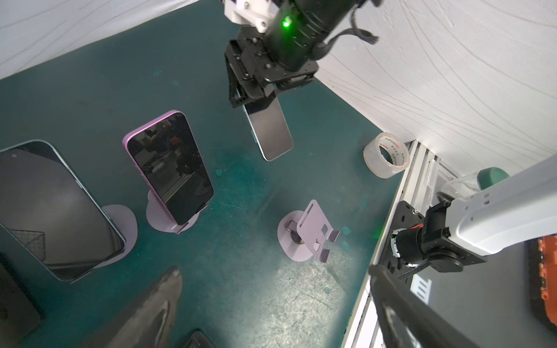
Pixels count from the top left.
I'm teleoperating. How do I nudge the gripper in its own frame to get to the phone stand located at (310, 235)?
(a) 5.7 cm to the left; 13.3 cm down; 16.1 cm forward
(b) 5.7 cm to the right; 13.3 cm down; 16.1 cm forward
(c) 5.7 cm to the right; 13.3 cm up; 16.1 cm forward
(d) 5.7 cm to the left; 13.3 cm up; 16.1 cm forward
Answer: b
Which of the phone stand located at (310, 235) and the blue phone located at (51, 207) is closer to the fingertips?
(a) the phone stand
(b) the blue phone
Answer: a
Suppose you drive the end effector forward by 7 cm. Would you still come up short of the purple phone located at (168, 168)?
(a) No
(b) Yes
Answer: b
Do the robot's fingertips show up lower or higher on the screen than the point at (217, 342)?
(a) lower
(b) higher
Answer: b
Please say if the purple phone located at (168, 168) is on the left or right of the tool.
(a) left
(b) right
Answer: a
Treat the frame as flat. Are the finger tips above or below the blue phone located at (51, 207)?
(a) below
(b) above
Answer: a
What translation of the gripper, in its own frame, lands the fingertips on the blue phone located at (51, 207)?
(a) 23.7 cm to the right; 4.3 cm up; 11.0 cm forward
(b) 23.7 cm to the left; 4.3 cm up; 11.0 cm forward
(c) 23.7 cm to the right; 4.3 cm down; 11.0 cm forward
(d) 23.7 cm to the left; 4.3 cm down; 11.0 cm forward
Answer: d
